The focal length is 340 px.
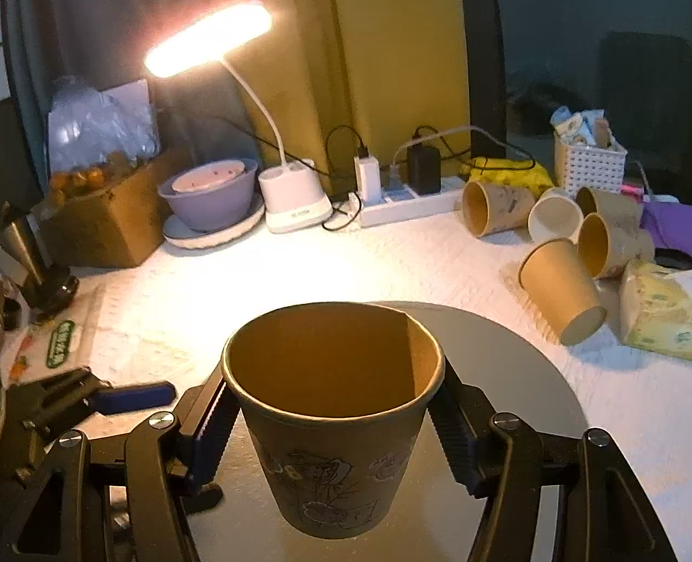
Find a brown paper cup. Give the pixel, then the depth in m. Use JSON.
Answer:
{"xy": [332, 428], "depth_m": 0.080}

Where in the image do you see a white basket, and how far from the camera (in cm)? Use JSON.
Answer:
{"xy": [589, 160], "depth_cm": 34.4}

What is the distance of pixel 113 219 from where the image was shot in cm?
39.8

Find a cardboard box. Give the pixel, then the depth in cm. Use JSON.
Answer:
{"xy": [103, 220], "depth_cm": 40.0}

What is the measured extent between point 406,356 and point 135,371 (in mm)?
294

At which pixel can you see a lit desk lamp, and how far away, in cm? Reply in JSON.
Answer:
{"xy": [283, 171], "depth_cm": 50.1}

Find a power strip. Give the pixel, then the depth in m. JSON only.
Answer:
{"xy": [409, 204], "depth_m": 0.466}

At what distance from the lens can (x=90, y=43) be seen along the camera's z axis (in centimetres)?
38.2

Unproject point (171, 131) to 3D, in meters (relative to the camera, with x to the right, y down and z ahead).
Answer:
(-0.330, -0.280, 0.529)

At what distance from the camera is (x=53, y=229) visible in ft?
1.353

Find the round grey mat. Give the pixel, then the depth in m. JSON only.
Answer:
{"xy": [518, 362], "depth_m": 0.247}

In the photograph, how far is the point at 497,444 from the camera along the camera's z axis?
0.243 feet

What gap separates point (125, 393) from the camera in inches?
6.66

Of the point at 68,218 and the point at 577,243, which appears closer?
the point at 577,243

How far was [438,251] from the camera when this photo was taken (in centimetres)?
40.1

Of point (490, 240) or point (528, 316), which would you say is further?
point (490, 240)

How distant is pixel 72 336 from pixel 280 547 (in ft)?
1.216

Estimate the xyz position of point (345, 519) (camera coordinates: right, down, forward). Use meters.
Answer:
(0.001, 0.094, 0.108)

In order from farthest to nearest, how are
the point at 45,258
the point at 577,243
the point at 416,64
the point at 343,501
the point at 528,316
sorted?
the point at 45,258 → the point at 416,64 → the point at 577,243 → the point at 528,316 → the point at 343,501

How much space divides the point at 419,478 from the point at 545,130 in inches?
23.38

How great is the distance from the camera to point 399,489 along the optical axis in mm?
183

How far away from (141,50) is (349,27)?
15.60 inches

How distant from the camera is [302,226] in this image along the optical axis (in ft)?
1.615
